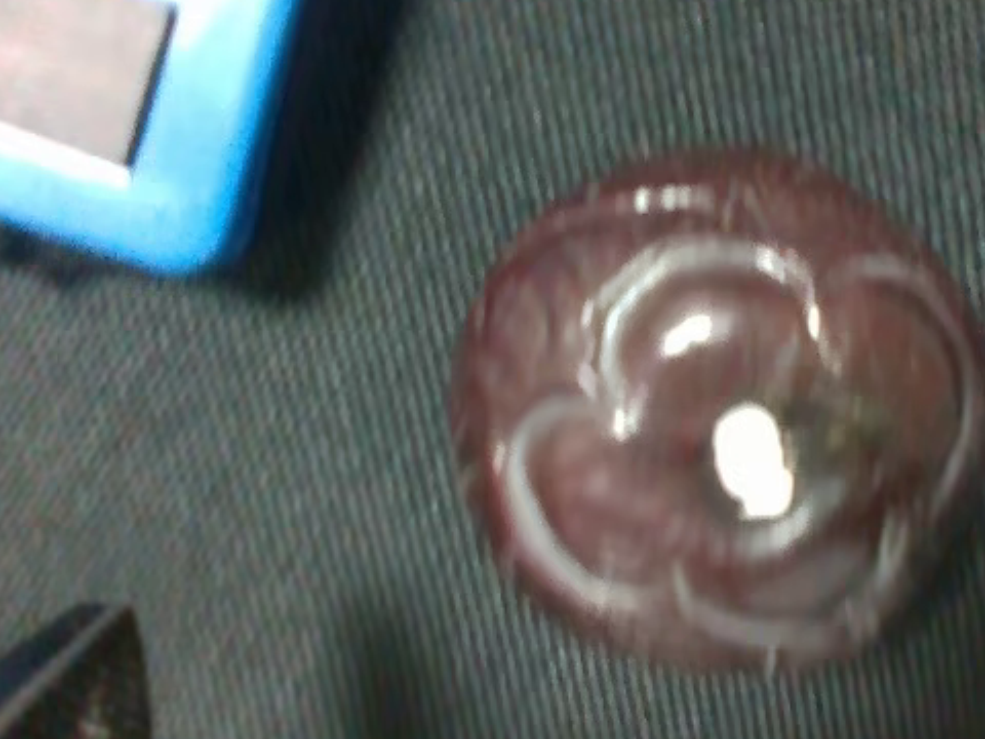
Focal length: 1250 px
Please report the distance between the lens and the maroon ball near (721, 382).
11.6 cm

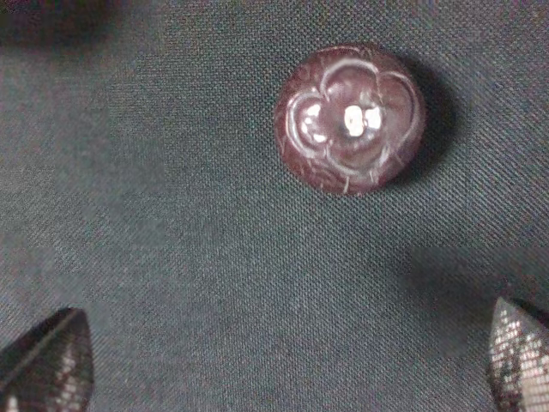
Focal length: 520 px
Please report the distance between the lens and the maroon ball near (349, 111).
19.3 cm

